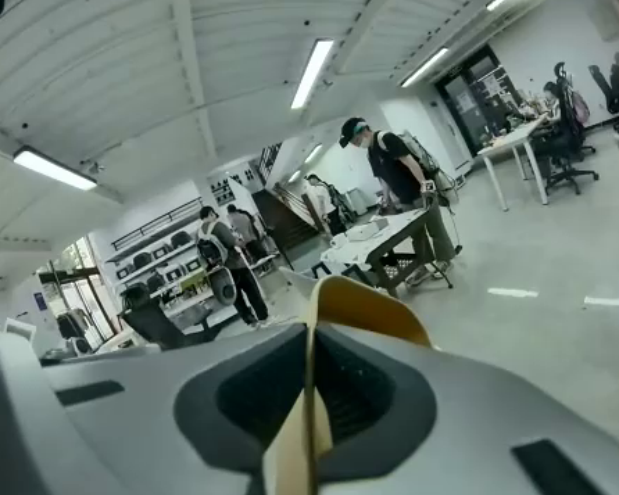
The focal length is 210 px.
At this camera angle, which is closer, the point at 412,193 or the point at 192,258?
the point at 412,193

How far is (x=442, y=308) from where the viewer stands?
4.442 ft

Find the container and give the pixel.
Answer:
[365, 305]

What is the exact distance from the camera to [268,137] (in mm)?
3827

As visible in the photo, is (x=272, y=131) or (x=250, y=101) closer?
(x=250, y=101)

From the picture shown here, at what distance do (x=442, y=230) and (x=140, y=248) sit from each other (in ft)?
13.417

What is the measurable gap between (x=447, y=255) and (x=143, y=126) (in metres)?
3.645

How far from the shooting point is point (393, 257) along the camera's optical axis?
1732 mm

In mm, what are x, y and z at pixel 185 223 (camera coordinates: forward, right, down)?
(3117, -2028, -344)

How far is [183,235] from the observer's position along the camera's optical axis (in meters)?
3.105

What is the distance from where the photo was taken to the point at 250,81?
2191 millimetres

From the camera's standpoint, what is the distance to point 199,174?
349.7 centimetres

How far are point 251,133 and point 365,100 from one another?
96.91 inches

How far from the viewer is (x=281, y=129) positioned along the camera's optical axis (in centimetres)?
388.0

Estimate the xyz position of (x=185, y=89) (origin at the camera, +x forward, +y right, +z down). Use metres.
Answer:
(1.769, -1.434, -1.756)

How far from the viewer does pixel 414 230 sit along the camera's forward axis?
1.299 m

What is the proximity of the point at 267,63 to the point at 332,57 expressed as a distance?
41.55 inches

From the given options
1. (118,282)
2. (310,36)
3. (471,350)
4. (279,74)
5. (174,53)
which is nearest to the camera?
(471,350)
